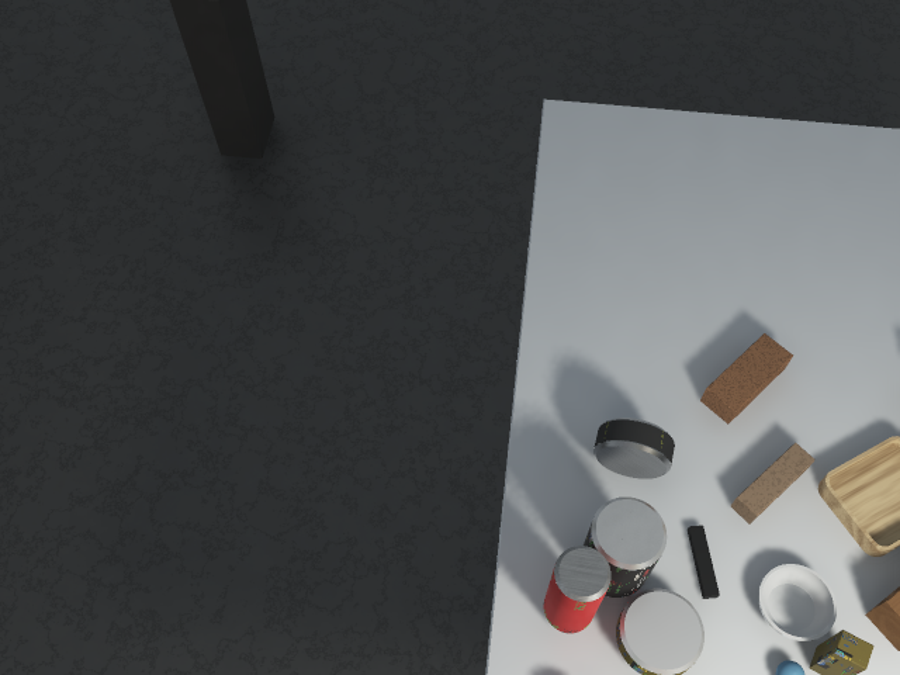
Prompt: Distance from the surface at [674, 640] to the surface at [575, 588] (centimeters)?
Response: 14.8

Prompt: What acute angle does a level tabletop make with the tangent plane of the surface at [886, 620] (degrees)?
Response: 90

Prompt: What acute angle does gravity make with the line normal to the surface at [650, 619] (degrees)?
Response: 0

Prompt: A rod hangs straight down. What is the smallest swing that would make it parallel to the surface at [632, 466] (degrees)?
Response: 0

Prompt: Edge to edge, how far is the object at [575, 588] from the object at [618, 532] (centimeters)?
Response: 0.6

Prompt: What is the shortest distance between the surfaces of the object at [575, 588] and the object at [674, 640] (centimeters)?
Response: 2.5

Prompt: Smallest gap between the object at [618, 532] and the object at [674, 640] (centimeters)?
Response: 0.6

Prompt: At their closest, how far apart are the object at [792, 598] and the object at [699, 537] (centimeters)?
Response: 3.8

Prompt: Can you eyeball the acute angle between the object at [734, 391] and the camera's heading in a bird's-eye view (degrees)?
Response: 48

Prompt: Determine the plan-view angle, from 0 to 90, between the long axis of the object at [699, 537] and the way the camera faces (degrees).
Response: 4

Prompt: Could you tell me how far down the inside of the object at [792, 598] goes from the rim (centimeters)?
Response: 2.1

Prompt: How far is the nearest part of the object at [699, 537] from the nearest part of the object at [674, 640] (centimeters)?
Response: 2.4

